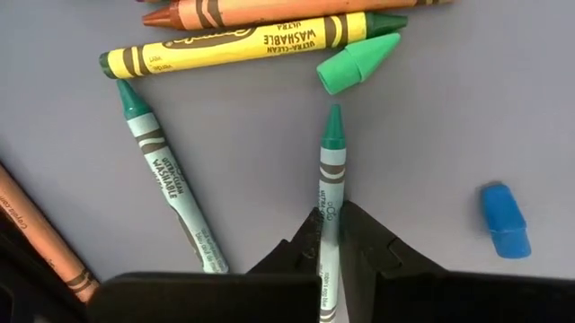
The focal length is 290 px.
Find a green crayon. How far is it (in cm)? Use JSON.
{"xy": [142, 122], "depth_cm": 10.2}
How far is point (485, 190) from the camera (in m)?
0.104
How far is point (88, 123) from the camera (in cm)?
11.1
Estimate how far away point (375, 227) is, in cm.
8.1
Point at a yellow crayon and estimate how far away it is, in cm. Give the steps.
Pixel: (314, 34)
Opposite edges: (101, 65), (405, 20)
Apparent span = sqrt((405 - 101)^2 + (65 - 20)^2) = 307 px
Actual span: about 9.5 cm
Distance = focal length * actual span / apparent span = 290 * 9.5 / 307 = 9.0 cm
